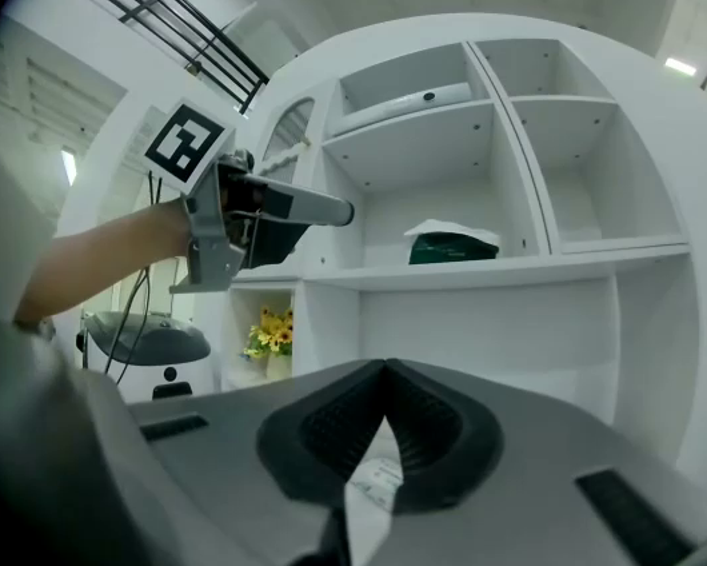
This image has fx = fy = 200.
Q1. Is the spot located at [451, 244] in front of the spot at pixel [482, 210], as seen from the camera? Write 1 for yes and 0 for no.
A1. 1

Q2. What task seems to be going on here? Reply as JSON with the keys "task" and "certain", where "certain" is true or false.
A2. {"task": "handling a thin white printed item near white shelves, using hand-held grippers", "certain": false}

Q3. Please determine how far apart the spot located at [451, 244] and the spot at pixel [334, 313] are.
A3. Just about 0.29 meters.

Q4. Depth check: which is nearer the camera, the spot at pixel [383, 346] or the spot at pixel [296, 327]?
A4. That would be the spot at pixel [296, 327].

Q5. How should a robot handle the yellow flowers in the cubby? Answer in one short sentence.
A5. Grip the container they stand in gently and keep it upright, so the petals and stems aren't crushed.

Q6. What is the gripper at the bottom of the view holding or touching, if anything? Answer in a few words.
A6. A white piece with faint printing

